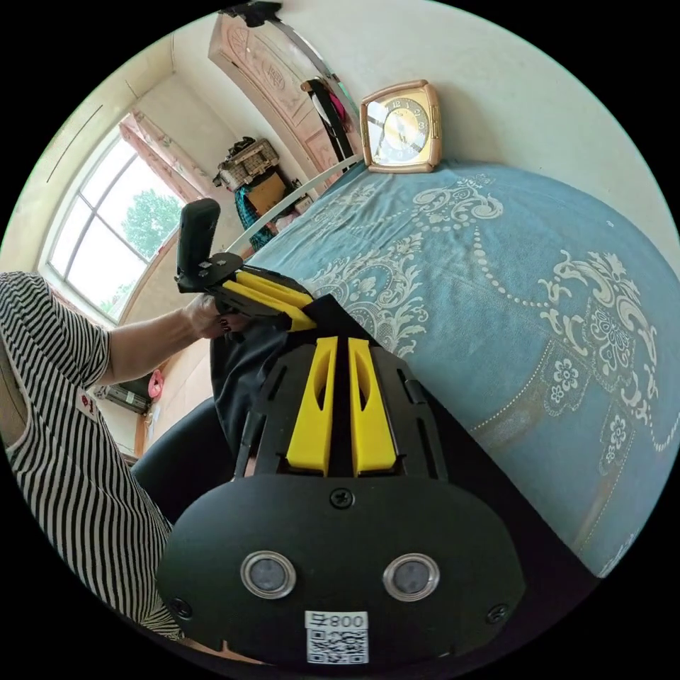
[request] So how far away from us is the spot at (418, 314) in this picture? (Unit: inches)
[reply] 11.7
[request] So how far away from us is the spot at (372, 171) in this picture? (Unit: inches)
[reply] 28.2
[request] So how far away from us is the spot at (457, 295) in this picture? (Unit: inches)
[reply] 11.0
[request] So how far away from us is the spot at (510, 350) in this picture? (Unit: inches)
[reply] 8.0
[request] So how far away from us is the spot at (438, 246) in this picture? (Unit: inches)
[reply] 13.6
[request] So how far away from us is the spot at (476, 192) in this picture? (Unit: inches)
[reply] 14.5
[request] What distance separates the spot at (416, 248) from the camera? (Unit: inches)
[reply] 14.5
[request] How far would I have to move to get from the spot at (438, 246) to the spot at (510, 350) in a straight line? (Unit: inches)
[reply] 9.9
